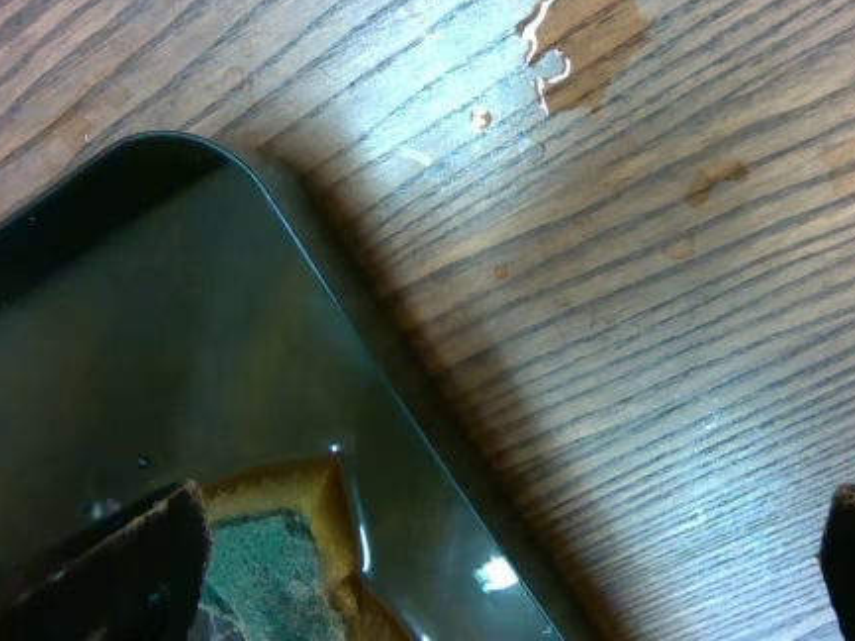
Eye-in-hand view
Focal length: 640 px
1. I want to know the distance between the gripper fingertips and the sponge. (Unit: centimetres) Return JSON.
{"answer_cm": 12.0}
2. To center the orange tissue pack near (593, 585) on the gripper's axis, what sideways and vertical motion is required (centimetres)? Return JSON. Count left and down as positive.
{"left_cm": null, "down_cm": null}
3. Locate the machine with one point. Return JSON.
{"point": null}
